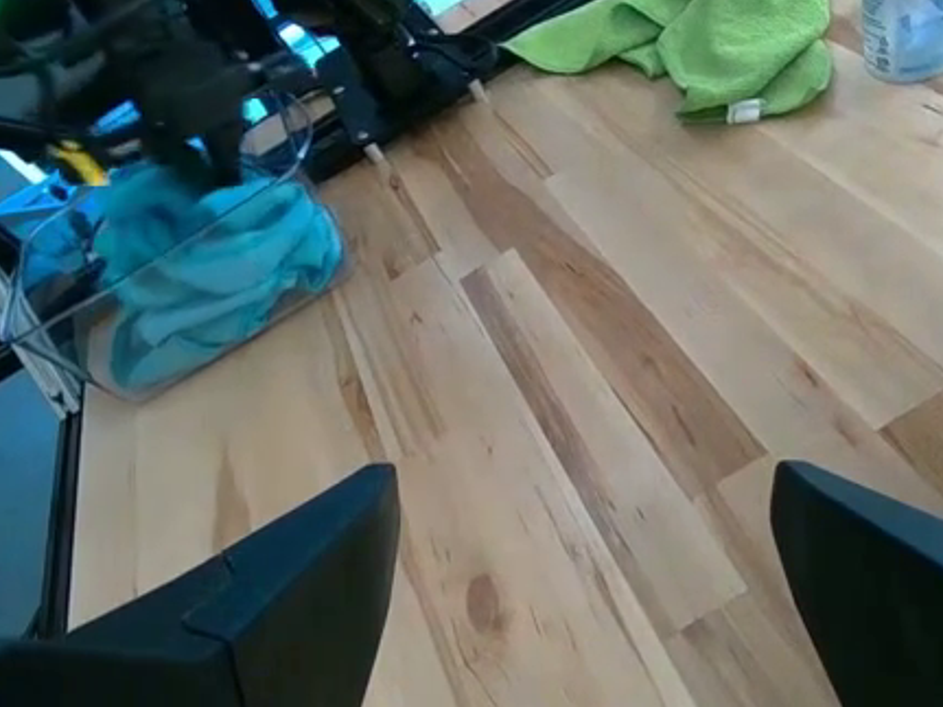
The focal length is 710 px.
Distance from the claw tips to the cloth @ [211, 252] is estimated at 0.444m.
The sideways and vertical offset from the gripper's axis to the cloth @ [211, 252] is 0.226m left and 0.038m down.
